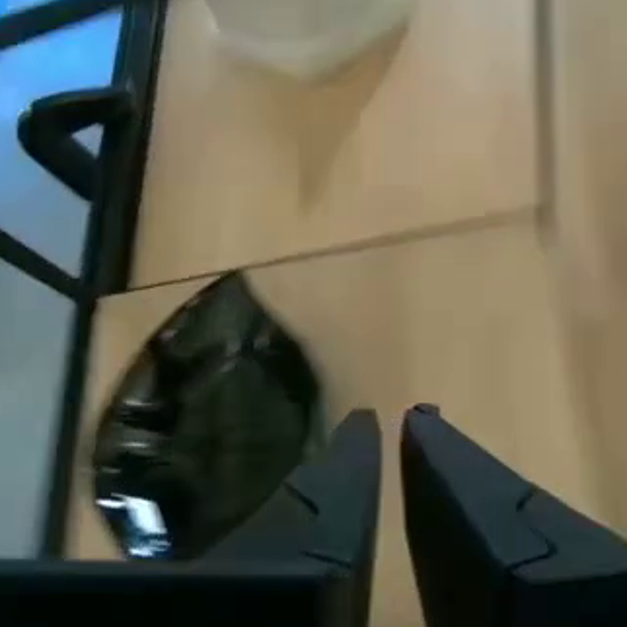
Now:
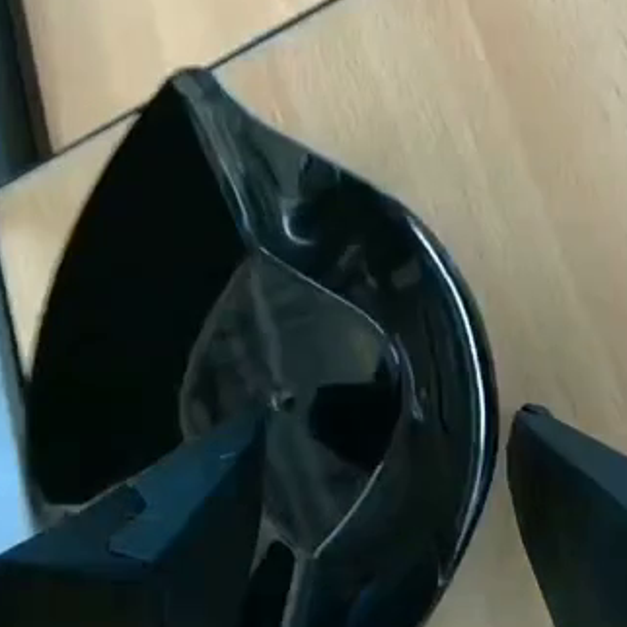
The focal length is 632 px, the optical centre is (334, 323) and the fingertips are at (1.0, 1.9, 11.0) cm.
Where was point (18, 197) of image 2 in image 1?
[113, 303]
